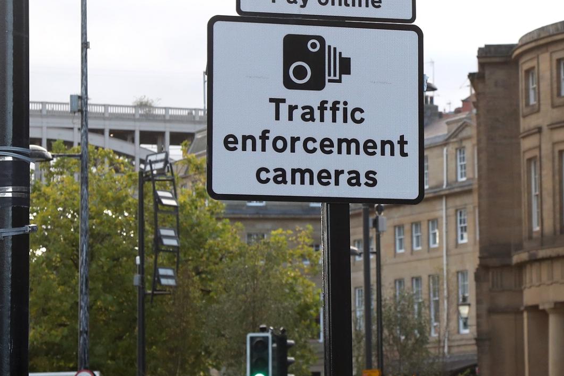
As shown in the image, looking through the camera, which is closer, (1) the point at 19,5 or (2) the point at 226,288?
(1) the point at 19,5

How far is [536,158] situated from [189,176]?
25.8 metres

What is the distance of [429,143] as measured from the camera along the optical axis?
77712mm

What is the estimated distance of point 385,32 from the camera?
5.57 m

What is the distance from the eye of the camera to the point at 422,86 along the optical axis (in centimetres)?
562

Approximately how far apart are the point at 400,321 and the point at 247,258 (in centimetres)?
1142

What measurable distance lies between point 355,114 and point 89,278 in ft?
175

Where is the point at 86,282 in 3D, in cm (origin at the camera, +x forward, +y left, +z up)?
(3768, 450, -219)

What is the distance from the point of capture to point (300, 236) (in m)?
66.7

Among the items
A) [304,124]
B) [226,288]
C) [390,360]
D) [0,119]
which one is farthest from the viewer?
[226,288]

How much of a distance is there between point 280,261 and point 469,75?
11.4 metres

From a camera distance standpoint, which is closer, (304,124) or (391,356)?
(304,124)

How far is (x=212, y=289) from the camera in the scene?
62.4 metres

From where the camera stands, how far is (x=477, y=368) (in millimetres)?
62307

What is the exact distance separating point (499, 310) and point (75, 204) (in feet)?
53.0

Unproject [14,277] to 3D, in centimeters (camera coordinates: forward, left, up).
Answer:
(917, 150, -50)

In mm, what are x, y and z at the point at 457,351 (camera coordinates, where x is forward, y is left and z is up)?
(74094, -8164, -7601)

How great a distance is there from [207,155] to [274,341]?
18.9 meters

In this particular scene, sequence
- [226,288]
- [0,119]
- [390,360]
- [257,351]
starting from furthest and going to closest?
[226,288]
[390,360]
[257,351]
[0,119]

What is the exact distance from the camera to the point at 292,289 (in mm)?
62877

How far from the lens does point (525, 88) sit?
177 ft

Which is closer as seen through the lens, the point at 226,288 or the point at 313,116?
the point at 313,116

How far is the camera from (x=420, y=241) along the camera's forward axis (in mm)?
77338
